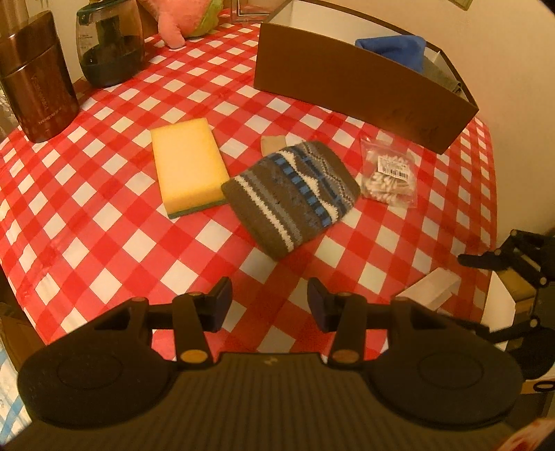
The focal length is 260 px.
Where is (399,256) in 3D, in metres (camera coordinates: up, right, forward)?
(-0.041, 0.147, 0.266)

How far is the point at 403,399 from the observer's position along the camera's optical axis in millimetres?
42

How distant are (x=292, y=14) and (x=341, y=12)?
0.102 m

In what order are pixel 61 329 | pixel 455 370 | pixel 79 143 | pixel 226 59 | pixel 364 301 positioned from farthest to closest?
pixel 226 59 → pixel 79 143 → pixel 61 329 → pixel 364 301 → pixel 455 370

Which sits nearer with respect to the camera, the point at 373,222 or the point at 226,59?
the point at 373,222

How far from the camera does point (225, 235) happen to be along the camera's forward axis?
25.1 cm

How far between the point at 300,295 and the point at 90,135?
0.349 m

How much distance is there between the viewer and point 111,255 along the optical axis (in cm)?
22.2

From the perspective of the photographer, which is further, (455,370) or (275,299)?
(275,299)

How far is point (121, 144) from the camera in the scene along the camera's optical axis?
28.9 centimetres

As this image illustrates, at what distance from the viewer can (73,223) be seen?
8.99 inches

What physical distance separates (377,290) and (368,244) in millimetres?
52

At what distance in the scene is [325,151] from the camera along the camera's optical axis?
0.287m

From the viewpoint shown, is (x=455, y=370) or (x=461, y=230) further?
(x=461, y=230)

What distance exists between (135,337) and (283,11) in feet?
1.654

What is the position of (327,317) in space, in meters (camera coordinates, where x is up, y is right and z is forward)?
(-0.039, 0.023, 0.097)

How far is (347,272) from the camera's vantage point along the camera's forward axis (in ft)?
0.820

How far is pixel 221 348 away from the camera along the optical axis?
0.658ft

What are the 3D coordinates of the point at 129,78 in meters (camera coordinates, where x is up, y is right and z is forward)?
(0.251, -0.248, 0.357)

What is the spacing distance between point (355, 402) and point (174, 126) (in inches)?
11.85

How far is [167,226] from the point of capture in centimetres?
24.7

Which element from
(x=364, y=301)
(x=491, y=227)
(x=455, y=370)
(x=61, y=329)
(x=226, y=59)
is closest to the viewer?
(x=455, y=370)

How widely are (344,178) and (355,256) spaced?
0.087 m
